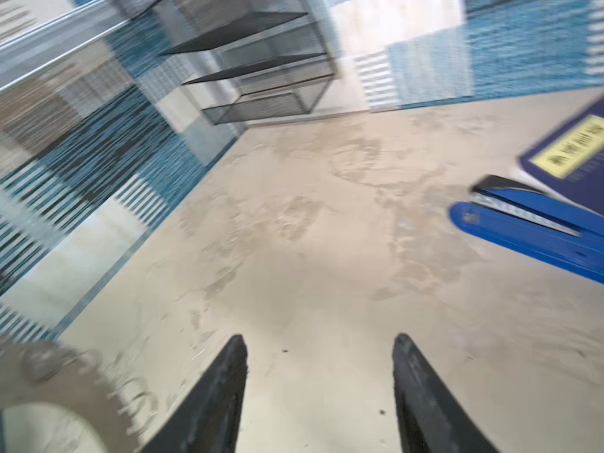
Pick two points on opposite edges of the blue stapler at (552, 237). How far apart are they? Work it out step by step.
True size ≈ 5.3 cm
Endpoints: (544, 261), (566, 203)
Size in the image = √((566 − 544)² + (261 − 203)²) = 62 px
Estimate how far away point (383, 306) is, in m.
0.304
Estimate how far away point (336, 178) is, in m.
0.490
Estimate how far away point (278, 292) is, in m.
0.379
